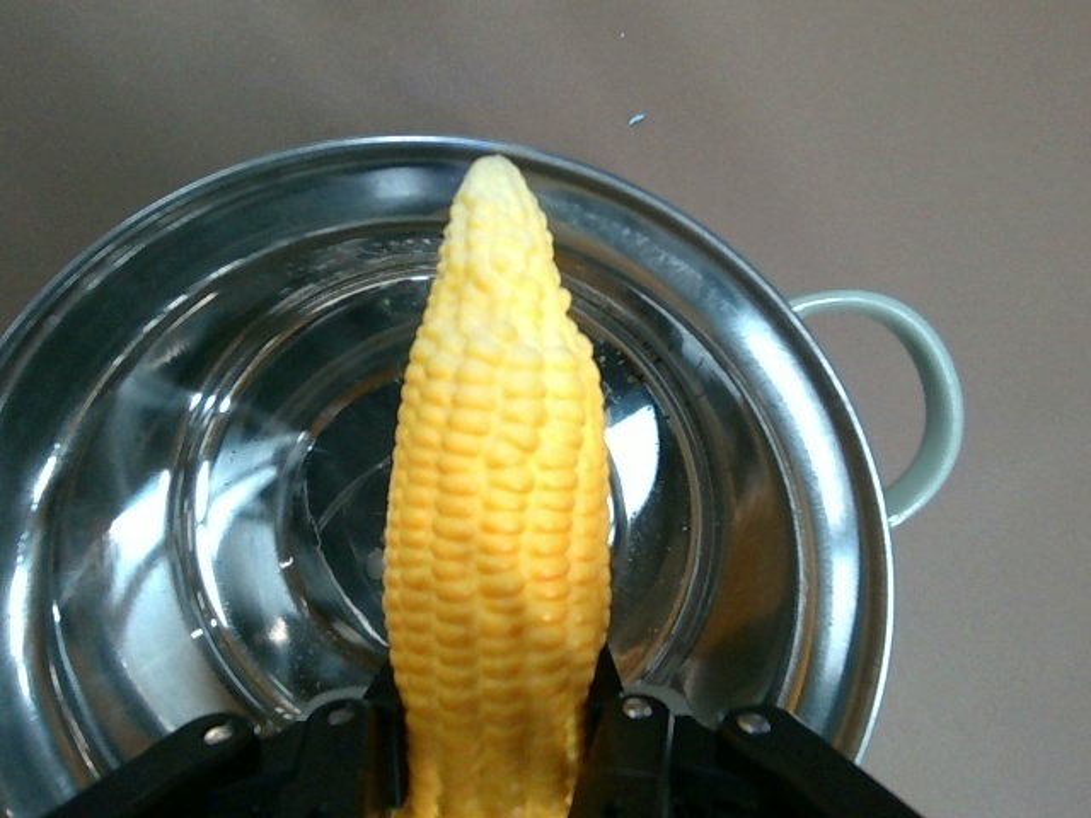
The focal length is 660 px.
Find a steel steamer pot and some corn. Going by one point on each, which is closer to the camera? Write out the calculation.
Steel steamer pot: pixel (198, 382), depth ≈ 19.0 cm
Corn: pixel (498, 518), depth ≈ 12.2 cm
Comparison: 12.2 < 19.0
Closer to the camera: corn
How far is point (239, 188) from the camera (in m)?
0.153
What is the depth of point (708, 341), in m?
0.160
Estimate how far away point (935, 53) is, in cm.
29.5
